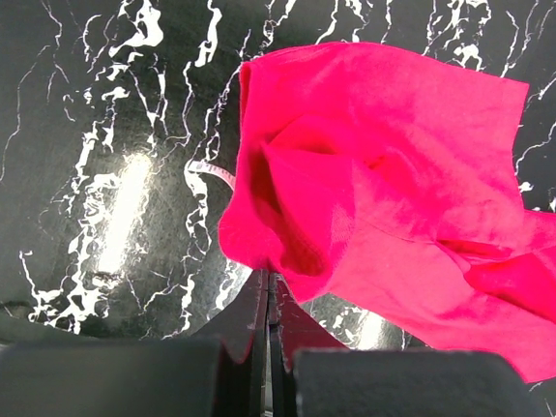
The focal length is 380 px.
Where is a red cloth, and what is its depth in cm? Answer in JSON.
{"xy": [376, 195], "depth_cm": 33.4}
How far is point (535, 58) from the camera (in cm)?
37.5
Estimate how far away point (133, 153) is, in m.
0.339
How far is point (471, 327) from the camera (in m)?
0.383
